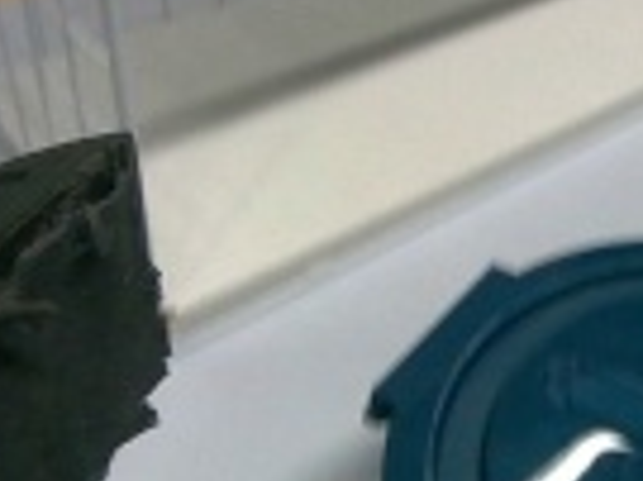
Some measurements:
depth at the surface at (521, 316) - 244 mm
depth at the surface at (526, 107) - 405 mm
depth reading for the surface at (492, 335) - 240 mm
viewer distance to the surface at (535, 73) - 422 mm
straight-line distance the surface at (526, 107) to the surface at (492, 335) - 186 mm
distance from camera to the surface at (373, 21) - 453 mm
